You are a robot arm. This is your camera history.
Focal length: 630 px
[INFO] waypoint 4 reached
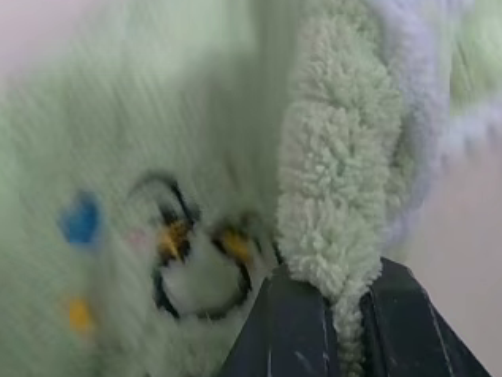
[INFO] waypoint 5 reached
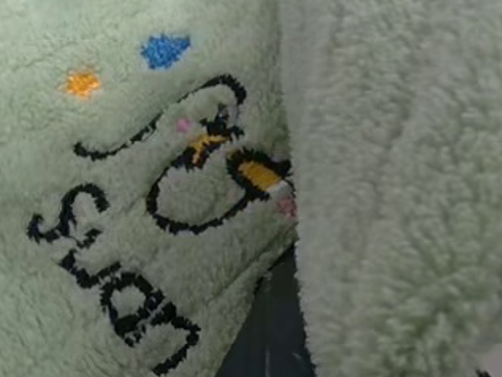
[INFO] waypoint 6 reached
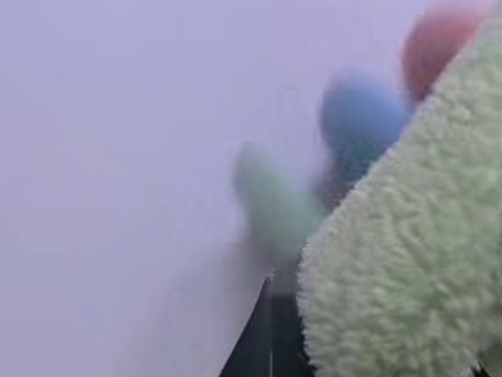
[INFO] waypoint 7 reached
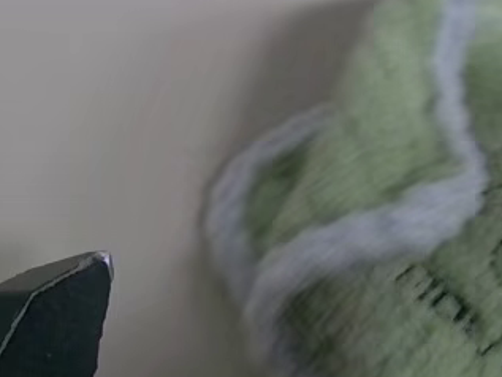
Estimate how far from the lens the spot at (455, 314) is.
12.7 cm

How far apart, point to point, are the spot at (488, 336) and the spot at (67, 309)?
8.5 cm

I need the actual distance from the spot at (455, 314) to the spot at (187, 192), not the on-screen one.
6.3 cm

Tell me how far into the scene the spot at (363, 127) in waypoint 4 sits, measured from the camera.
8.1 cm

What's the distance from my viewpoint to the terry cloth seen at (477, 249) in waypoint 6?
6.1 cm

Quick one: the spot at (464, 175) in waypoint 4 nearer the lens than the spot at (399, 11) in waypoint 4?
no

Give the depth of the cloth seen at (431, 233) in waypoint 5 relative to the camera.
5.9 cm

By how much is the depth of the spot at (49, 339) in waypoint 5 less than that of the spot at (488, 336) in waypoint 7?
2.7 cm

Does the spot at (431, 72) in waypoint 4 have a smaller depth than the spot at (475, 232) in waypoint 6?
no

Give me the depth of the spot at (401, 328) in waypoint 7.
12.3 cm

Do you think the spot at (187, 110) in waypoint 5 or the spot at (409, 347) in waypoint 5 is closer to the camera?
the spot at (409, 347) in waypoint 5

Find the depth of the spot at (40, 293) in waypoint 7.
7.6 cm

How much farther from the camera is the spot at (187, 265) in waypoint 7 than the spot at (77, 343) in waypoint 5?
3.6 cm

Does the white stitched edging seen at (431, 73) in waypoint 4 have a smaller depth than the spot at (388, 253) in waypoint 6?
no

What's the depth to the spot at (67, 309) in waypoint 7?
8.4 cm

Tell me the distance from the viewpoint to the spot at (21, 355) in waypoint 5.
9.6 cm

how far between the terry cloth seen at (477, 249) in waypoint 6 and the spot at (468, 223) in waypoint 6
0.3 cm

